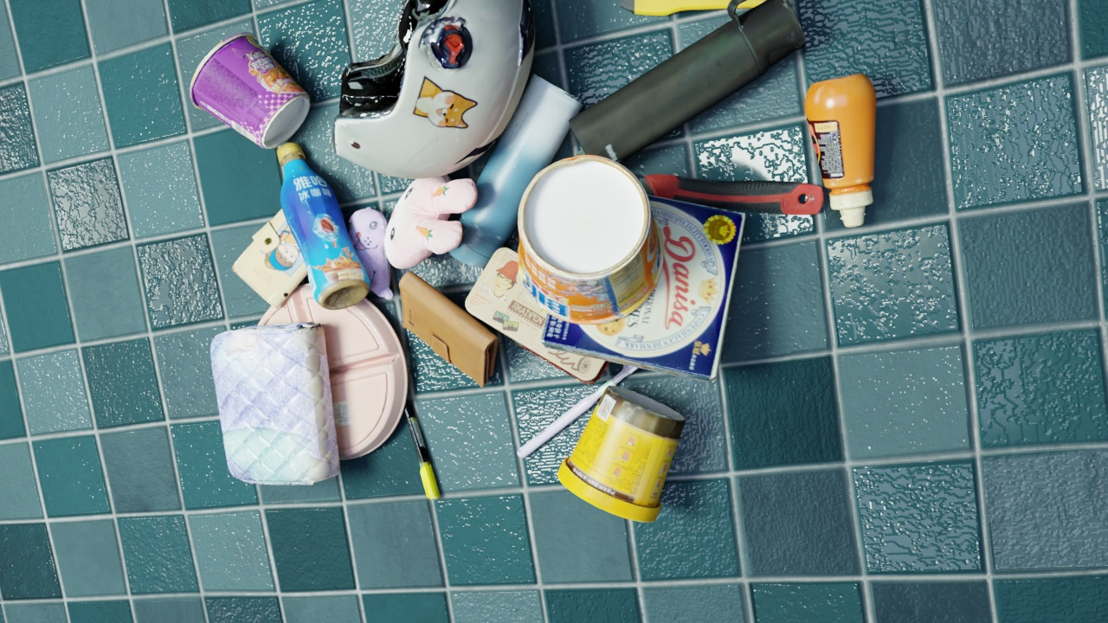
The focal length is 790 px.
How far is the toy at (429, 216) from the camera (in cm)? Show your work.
Edges: (471, 179), (393, 267)
Actual size ≈ 13.0 cm
Apparent size = √((471 − 393)² + (267 − 179)²) = 118 px
Distance from the camera = focal length × actual size ÷ apparent size = 790 × 13.0 ÷ 118 = 87.0 cm
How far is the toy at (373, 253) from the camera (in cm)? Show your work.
Edges: (369, 207), (376, 295)
Actual size ≈ 10.7 cm
Apparent size = √((376 − 369)² + (295 − 207)²) = 88 px
Distance from the camera = focal length × actual size ÷ apparent size = 790 × 10.7 ÷ 88 = 96.1 cm
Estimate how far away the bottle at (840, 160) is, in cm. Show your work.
Edges: (848, 75), (847, 227)
Actual size ≈ 15.2 cm
Apparent size = √((848 − 847)² + (227 − 75)²) = 152 px
Distance from the camera = focal length × actual size ÷ apparent size = 790 × 15.2 ÷ 152 = 79.0 cm
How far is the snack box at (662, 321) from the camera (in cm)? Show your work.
Edges: (544, 324), (720, 357)
Actual size ≈ 18.7 cm
Apparent size = √((720 − 544)² + (357 − 324)²) = 179 px
Distance from the camera = focal length × actual size ÷ apparent size = 790 × 18.7 ÷ 179 = 82.5 cm
